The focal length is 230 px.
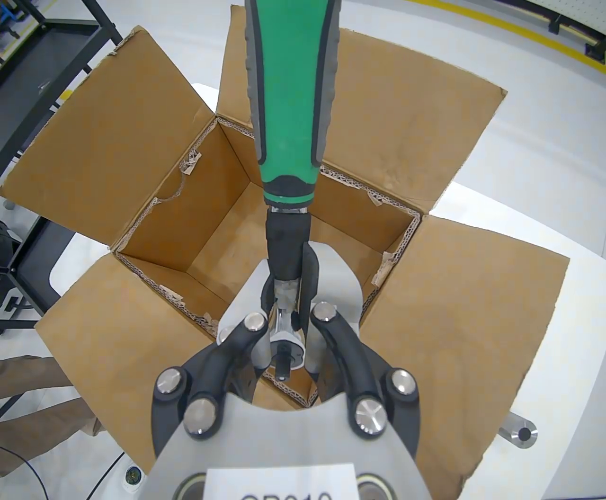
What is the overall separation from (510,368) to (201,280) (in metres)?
0.418

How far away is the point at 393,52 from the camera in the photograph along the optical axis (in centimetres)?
19.4

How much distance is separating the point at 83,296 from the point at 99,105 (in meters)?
0.210

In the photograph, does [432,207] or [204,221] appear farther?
[204,221]

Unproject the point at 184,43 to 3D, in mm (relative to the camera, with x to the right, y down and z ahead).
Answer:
(-737, -1330, 1344)

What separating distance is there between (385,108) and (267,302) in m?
0.212

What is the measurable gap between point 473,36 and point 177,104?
1932mm

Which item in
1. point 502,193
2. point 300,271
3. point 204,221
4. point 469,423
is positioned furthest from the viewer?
point 502,193

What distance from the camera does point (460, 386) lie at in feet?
0.583

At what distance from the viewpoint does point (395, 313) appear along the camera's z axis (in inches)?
8.46

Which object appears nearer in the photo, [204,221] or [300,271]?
[300,271]

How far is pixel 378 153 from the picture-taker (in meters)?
0.229

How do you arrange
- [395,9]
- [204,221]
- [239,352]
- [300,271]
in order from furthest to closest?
[395,9] → [204,221] → [300,271] → [239,352]

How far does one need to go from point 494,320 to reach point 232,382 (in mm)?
214

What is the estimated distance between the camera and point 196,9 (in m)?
1.442

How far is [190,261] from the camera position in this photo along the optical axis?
0.416m

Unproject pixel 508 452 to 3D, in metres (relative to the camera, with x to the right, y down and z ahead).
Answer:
(0.302, 0.287, 0.308)

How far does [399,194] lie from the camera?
23.8 cm

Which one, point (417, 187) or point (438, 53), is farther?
point (438, 53)

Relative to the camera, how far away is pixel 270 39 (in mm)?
61

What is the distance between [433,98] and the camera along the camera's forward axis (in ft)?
0.629

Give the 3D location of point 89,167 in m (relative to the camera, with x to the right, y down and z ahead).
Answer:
(-0.227, -0.092, 0.234)

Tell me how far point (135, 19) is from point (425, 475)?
2.651m
